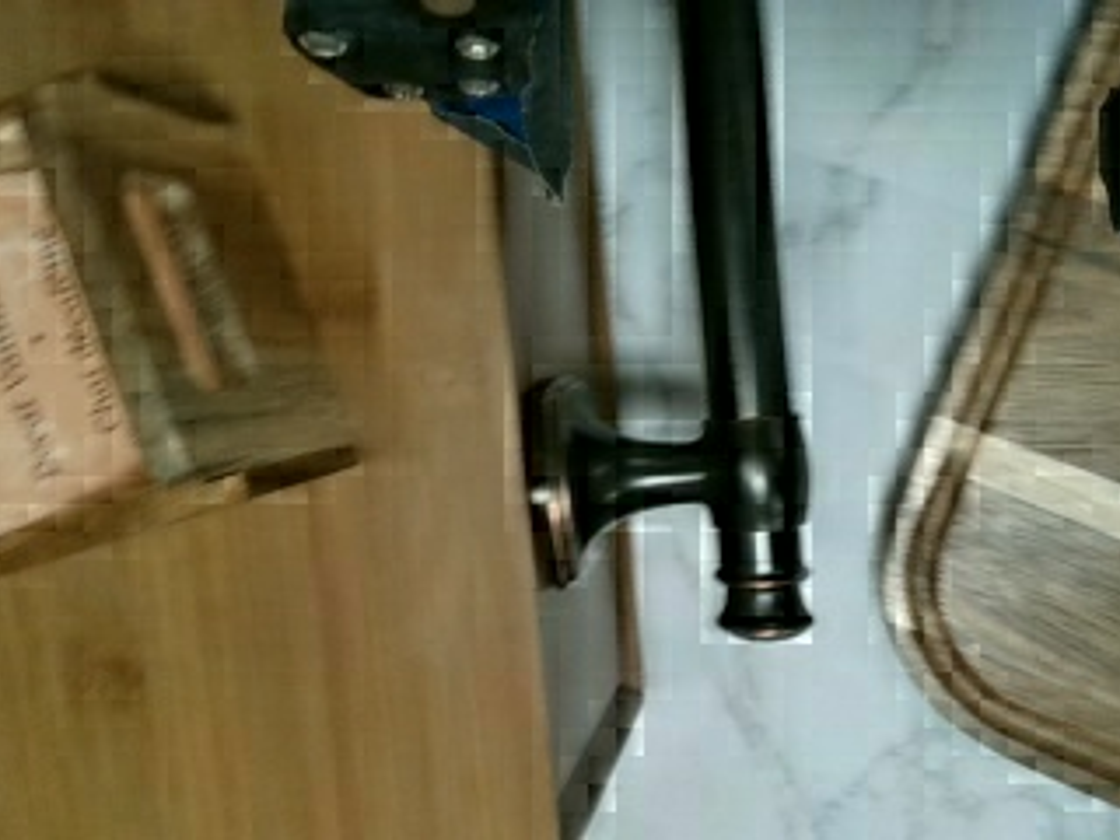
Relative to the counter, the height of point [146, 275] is 6.9 inches.
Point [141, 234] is 6.8 inches above the counter.
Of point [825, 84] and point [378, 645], point [825, 84] is lower.
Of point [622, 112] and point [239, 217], point [622, 112] is lower.
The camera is 13.4 inches above the counter.
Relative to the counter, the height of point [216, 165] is 5.5 inches.
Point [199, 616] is 5.0 inches above the counter.
